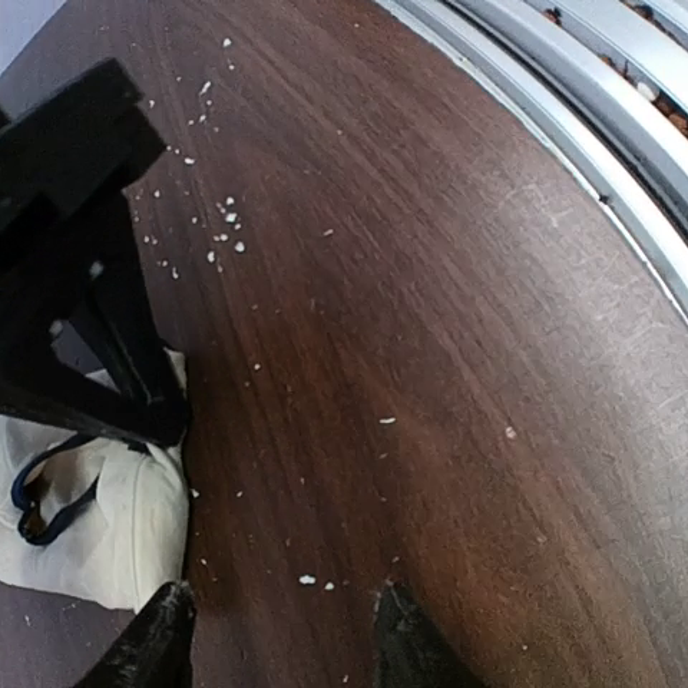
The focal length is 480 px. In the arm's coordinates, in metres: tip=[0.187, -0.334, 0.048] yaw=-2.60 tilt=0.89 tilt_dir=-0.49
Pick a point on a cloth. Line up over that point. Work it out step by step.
Cloth: pixel (80, 516)
Going straight down, the gripper lands at: (352, 584)
Error right in the image ~ -0.114 m
Error up in the image ~ 0.014 m
Image right, in the arm's axes = (cos(yaw), sin(yaw)) = (cos(-2.60), sin(-2.60)) = (-0.857, -0.516)
Image up, in the arm's axes = (-sin(yaw), cos(yaw)) = (0.516, -0.857)
Move = error right * image right + error up * image up = -0.114 * (-0.857, -0.516) + 0.014 * (0.516, -0.857) = (0.105, 0.047) m
Target = tip + move = (0.187, -0.334) + (0.105, 0.047) = (0.292, -0.287) m
Length of the move = sqrt(0.105**2 + 0.047**2) = 0.115 m
Lined up before moving (within 0.02 m)? 0.115 >= 0.02, so no
